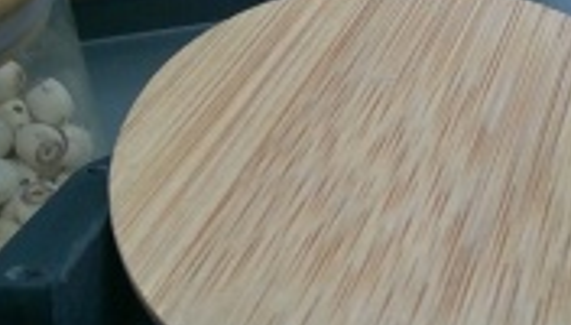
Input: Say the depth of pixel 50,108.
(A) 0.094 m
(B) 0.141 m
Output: (B)
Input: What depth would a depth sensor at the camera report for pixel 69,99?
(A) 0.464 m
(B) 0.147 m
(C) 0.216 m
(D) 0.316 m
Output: (B)
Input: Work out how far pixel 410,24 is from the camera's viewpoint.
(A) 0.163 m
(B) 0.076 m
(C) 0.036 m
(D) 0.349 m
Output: (B)
